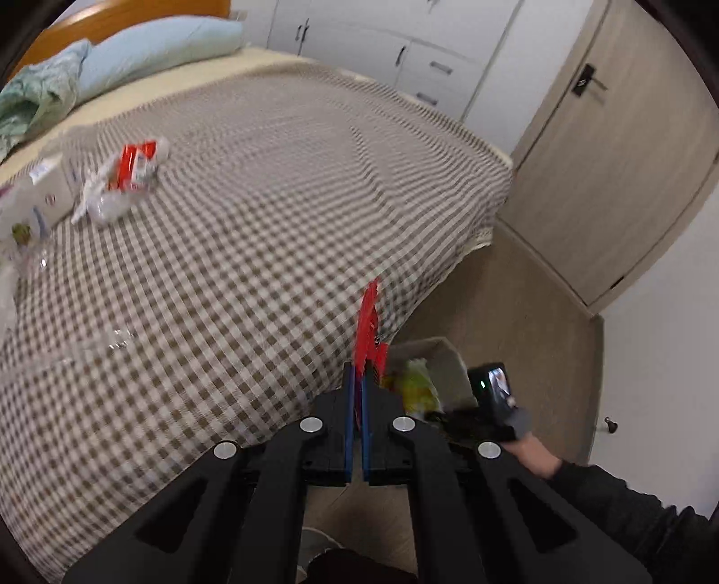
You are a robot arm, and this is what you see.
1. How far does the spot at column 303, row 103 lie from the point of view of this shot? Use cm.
48.3 centimeters
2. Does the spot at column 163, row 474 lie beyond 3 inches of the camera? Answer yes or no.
Yes
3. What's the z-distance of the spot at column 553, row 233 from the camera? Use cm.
112.0 centimeters
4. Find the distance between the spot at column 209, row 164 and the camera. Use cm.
28.2 centimeters
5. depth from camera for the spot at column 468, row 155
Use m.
0.526 meters
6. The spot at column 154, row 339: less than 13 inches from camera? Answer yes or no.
Yes
